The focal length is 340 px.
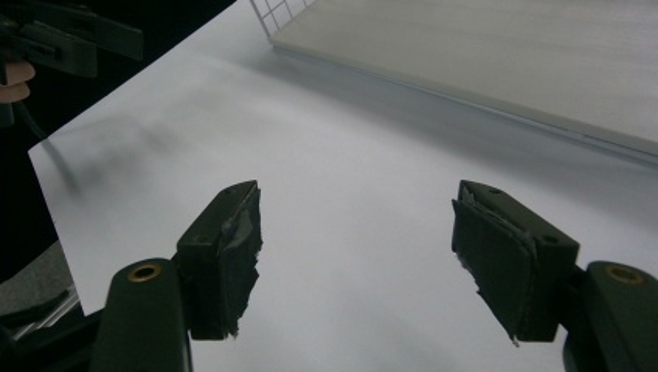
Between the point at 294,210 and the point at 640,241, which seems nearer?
the point at 640,241

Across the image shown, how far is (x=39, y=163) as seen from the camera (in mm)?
430

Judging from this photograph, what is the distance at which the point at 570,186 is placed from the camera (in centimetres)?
19.6

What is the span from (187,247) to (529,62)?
268mm

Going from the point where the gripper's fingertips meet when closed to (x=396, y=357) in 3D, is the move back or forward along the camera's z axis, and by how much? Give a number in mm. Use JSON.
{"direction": "forward", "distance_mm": 61}

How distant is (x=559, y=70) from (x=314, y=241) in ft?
0.676

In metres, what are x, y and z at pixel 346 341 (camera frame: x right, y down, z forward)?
(0.010, 0.087, 0.186)

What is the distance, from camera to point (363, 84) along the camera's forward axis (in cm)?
31.6

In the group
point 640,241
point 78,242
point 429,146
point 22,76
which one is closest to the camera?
point 640,241

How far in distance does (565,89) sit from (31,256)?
1787mm

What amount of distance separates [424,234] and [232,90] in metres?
0.283

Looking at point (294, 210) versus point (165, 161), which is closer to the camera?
point (294, 210)

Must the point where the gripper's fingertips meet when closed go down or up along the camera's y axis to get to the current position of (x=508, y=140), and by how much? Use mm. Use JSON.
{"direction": "up", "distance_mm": 38}

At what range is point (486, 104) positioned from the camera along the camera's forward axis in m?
0.243

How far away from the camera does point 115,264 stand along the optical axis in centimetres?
27.8

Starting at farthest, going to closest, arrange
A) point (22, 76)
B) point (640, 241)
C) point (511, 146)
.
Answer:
point (22, 76) → point (511, 146) → point (640, 241)

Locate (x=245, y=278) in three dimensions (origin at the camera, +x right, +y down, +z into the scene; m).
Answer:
(-0.020, 0.023, 0.084)

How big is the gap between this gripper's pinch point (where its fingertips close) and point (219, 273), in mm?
54

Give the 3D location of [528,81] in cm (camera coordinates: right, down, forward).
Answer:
(14.0, -7.3, 23.5)

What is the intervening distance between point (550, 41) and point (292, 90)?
226 millimetres

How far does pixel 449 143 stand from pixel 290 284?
0.148 m

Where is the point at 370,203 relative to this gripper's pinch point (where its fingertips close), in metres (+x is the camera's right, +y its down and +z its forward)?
(0.020, 0.006, 0.123)

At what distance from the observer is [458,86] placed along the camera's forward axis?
0.835 ft

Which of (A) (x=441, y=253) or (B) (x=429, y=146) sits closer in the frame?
(A) (x=441, y=253)

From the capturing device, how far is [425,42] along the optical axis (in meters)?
0.298

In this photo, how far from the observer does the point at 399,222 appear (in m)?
0.219

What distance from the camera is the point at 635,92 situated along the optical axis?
7.97 inches
